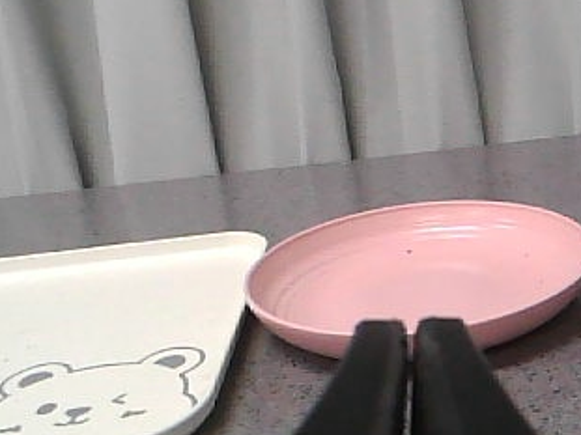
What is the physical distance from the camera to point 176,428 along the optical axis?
41.7cm

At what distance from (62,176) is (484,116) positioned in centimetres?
41.0

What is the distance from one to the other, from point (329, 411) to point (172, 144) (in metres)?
0.824

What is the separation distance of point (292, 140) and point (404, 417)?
0.812m

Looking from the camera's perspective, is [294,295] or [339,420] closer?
[339,420]

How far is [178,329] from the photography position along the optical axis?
1.785 ft

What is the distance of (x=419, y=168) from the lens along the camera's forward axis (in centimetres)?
82.5

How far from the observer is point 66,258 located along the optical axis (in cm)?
68.1

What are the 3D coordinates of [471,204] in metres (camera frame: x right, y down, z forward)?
(0.120, -0.008, 0.606)

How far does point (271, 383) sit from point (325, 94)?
1.479ft

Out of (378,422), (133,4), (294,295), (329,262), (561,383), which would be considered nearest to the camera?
(378,422)

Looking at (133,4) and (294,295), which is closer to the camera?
(294,295)

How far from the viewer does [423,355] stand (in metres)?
0.104

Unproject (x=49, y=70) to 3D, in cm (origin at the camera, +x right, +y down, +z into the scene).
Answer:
(-22.3, -13.9, 90.0)

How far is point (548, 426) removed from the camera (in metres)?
0.390

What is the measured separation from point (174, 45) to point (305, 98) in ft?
0.421

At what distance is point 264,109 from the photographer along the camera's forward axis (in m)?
0.902

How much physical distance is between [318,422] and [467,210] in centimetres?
52.9

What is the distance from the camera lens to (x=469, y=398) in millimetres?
94

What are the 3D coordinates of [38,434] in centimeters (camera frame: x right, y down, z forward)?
(-11.4, 9.9, 45.5)

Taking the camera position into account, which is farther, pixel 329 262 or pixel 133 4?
pixel 133 4

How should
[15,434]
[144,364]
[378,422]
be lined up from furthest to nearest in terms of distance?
[144,364] → [15,434] → [378,422]

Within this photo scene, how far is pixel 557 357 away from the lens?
17.56 inches
